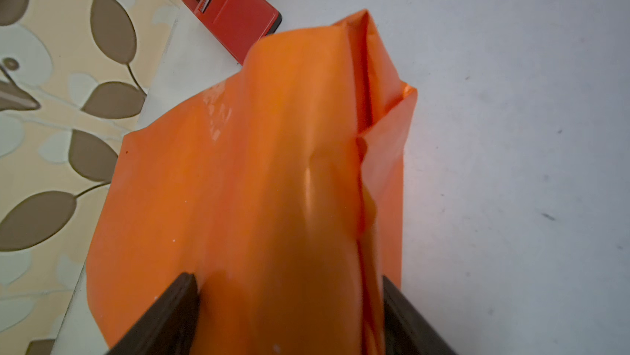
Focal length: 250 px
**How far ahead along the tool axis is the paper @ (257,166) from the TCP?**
0.4 in

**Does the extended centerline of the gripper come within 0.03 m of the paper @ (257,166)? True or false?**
false

